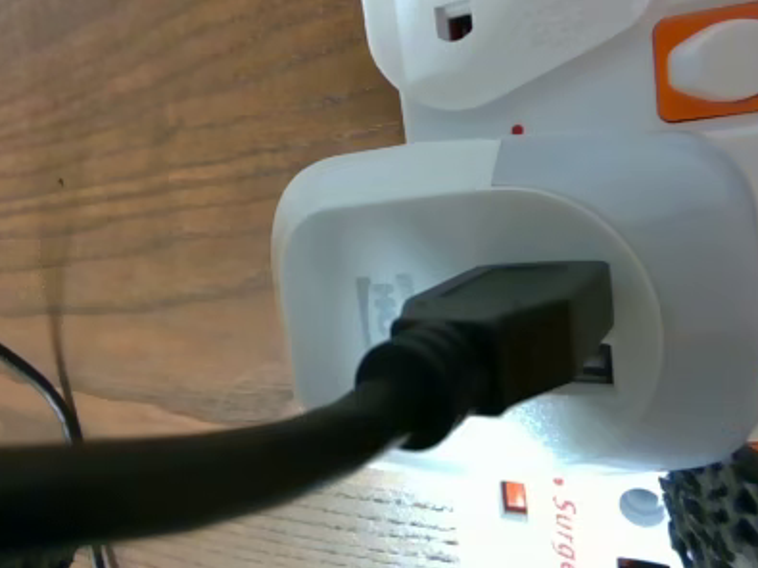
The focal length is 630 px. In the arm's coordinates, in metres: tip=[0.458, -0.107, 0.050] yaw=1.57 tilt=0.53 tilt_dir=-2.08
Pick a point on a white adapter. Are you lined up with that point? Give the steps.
White adapter: at (398, 215)
Where the gripper would land: (461, 384)
Error right in the picture ≈ 0.008 m (measured parallel to the ground, though from here the point appears left of the landing spot)
Error up in the picture ≈ 0.044 m
Picture right, in the arm's axes = (cos(yaw), sin(yaw)) = (cos(1.57), sin(1.57)) = (0.001, 1.000)
Picture up, in the arm's axes = (-sin(yaw), cos(yaw)) = (-1.000, 0.001)
Move = error right × picture right + error up × picture up = 0.008 × (0.001, 1.000) + 0.044 × (-1.000, 0.001) = (-0.044, 0.008) m
New position = tip + move = (0.458, -0.107) + (-0.044, 0.008) = (0.414, -0.099) m
Distance to move = √((-0.044)² + 0.008²) = 0.045 m
Lined up (within 0.02 m)? 0.045 ≥ 0.02, so no
